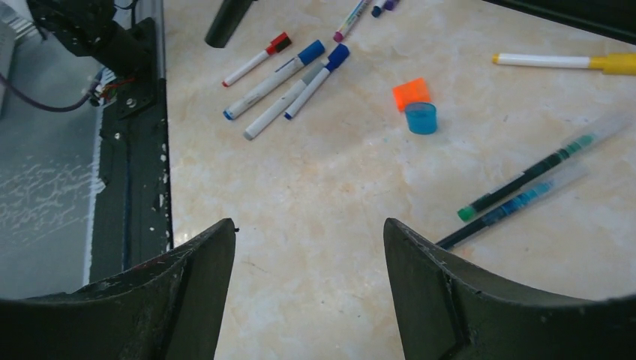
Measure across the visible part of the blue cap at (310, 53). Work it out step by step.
Physical size ≈ 2.9 cm
Opposite edges: (301, 60), (322, 45)
Size in the image = √((322 - 301)² + (60 - 45)²) = 26 px
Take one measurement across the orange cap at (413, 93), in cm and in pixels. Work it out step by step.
Physical size ≈ 3.1 cm
Opposite edges: (395, 100), (427, 89)
Size in the image = √((427 - 395)² + (100 - 89)²) = 34 px
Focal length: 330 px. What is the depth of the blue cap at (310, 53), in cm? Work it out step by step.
Distance from the camera = focal length × physical size / size in the image = 330 × 2.9 / 26 = 36.8 cm
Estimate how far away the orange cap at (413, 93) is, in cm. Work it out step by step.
Distance from the camera = focal length × physical size / size in the image = 330 × 3.1 / 34 = 30.1 cm
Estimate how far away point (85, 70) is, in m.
0.57
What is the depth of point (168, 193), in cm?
39.6
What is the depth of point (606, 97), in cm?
25.7
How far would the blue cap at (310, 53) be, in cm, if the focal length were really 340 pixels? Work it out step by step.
Distance from the camera = focal length × physical size / size in the image = 340 × 2.9 / 26 = 37.9 cm
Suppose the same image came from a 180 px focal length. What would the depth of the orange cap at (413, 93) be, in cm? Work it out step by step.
Distance from the camera = focal length × physical size / size in the image = 180 × 3.1 / 34 = 16.4 cm
